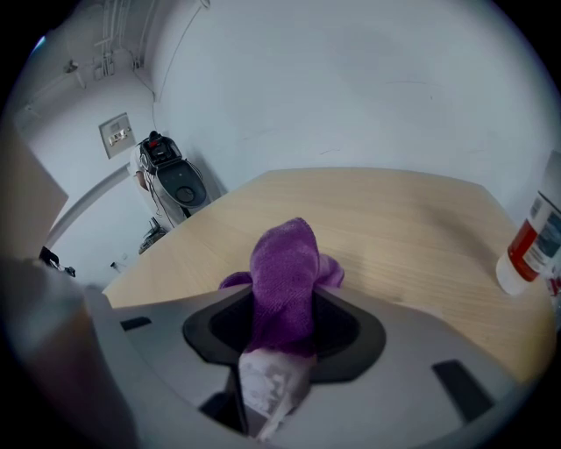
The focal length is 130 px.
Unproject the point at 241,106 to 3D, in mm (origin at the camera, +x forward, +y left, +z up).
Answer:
(609, 245, 682)

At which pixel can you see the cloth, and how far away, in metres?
(285, 271), 0.086 metres

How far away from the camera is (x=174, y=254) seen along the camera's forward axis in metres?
0.29

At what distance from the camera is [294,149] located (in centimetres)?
61.1

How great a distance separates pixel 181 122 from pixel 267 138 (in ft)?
4.15

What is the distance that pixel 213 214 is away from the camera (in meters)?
0.44

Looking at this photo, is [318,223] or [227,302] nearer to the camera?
[227,302]

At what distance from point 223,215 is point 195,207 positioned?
2.687 ft

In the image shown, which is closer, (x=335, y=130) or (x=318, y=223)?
(x=318, y=223)

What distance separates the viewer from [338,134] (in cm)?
45.8

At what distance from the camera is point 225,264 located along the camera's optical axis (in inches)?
9.03

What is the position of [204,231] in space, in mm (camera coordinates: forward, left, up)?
(351, 228, -26)

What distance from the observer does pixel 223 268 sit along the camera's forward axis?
0.22 m

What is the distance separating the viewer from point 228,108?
65.9 centimetres

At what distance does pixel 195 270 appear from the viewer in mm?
232

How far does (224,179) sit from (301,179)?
2.871 ft

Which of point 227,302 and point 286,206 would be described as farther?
point 286,206

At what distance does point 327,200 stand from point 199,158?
1.44 meters
